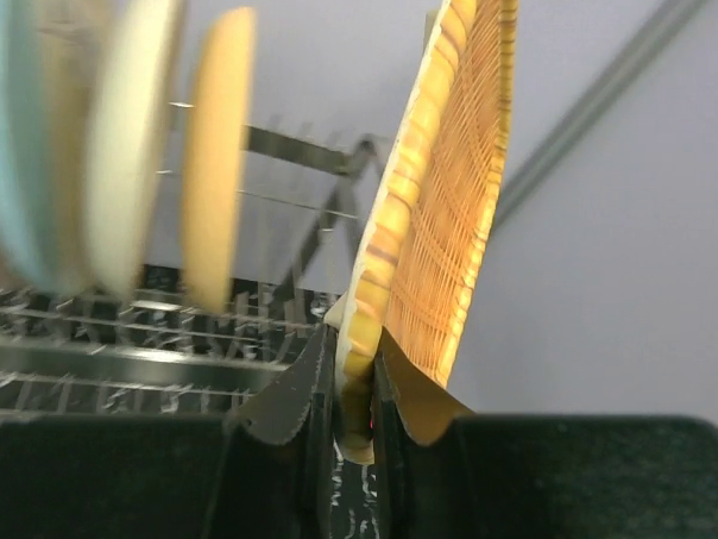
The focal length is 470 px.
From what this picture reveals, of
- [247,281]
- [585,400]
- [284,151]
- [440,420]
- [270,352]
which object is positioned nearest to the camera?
[440,420]

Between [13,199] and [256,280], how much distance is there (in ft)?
1.970

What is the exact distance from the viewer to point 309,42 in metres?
0.487

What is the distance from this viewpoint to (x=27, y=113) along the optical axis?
0.200 m

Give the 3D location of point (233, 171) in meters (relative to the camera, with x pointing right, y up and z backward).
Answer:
(-0.061, 0.047, -0.226)

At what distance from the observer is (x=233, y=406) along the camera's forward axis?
0.636m

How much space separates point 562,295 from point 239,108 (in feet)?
1.572

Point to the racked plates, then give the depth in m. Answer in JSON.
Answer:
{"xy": [216, 160], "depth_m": 0.225}

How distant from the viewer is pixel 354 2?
46.4cm

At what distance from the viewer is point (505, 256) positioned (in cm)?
67.7

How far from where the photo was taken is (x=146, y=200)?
23.0 centimetres

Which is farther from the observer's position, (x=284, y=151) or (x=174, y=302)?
(x=174, y=302)

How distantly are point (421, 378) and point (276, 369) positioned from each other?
0.201m

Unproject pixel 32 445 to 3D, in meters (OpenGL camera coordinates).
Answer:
(-0.023, -0.012, -0.032)

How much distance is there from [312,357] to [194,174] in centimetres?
15.4

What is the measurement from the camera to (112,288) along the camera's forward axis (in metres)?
0.250

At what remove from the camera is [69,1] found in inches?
9.93

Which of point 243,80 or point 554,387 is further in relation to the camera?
point 554,387
